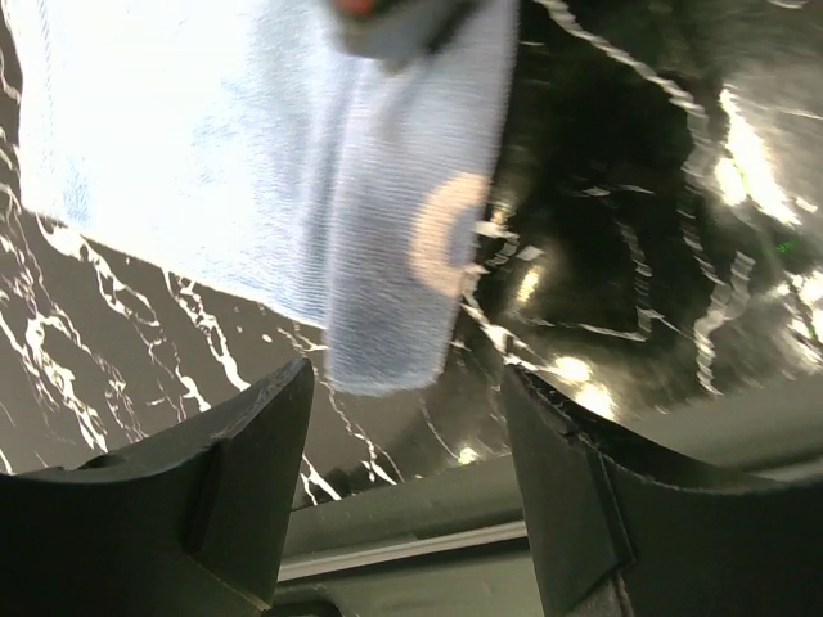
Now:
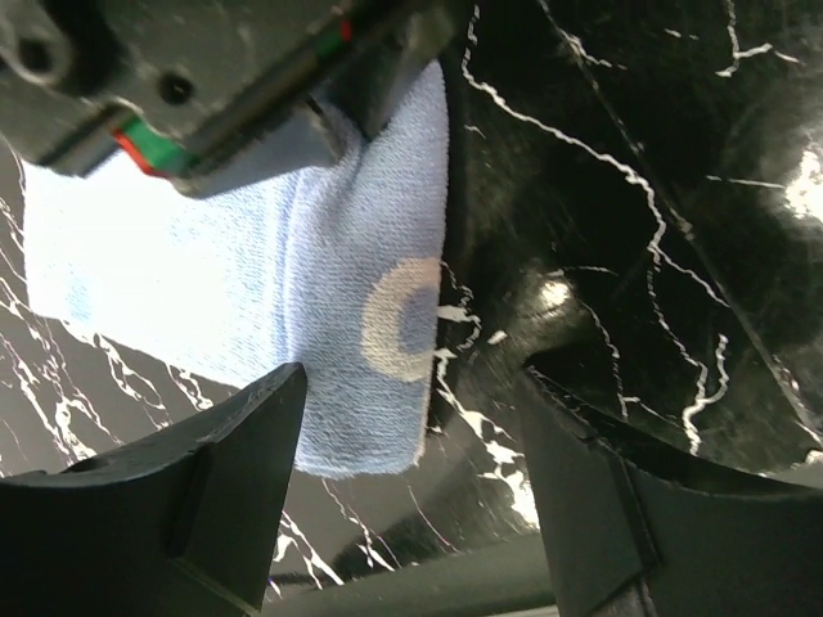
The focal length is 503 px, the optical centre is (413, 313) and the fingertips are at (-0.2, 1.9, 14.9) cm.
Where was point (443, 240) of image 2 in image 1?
[497, 158]
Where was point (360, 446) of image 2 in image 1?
[402, 363]
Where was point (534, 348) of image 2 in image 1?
[565, 267]
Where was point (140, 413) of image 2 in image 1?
[130, 331]
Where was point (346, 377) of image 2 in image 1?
[394, 289]
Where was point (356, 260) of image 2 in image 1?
[414, 168]
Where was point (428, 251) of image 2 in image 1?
[483, 167]
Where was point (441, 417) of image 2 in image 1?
[465, 332]
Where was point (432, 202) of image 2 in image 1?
[491, 120]
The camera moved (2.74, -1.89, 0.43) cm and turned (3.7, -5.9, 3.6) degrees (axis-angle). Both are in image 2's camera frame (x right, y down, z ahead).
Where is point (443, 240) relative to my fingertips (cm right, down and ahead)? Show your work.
Same point in image 1: (497, 158)
Lens distortion: small
Corrected for the turn = (497, 158) rotated by (-3.7, 5.9, -3.6) degrees = (540, 183)
Parallax in x = 540 - 443 = 97 px
Pixels from centre = 540 - 413 = 127 px
Depth = (focal length * move right - pixels from centre * move ahead) / parallax = (503 * 2.74 - 127 * 0.43) / 97 = (1378.22 - 54.61) / 97 = 1323.61 / 97 = 13.6 cm
Right of the camera = (x - centre x) * depth / focal length = (443 - 413) * 13.6 / 503 = 0.8 cm
Down from the camera = (y - centre y) * depth / focal length = (240 - 313) * 13.6 / 503 = -2.0 cm
Offset = (right, down, depth) - fingertips = (0.8, -2.0, 13.6) - (-0.2, 1.9, 14.9) = (1.0, -3.9, -1.3) cm
If I closed now, would that point be between the fingertips? no
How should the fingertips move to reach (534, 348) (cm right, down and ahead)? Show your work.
Same point in image 1: (565, 267)
Lens distortion: small
Corrected for the turn = (565, 267) rotated by (-3.7, 5.9, -3.6) degrees = (620, 287)
Parallax in x = 620 - 534 = 86 px
Pixels from centre = 620 - 413 = 207 px
Depth = (focal length * move right - pixels from centre * move ahead) / parallax = (503 * 2.74 - 207 * 0.43) / 86 = (1378.22 - 89.01) / 86 = 1289.21 / 86 = 15.0 cm
Right of the camera = (x - centre x) * depth / focal length = (534 - 413) * 15.0 / 503 = 3.6 cm
Down from the camera = (y - centre y) * depth / focal length = (348 - 313) * 15.0 / 503 = 1.0 cm
Offset = (right, down, depth) - fingertips = (3.6, 1.0, 15.0) - (-0.2, 1.9, 14.9) = (3.8, -0.9, 0.1) cm
If I closed now, would that point be between the fingertips? maybe
